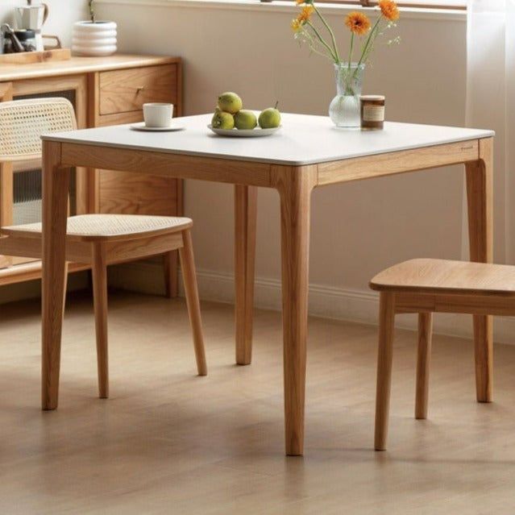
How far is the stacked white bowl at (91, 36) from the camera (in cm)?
707.6
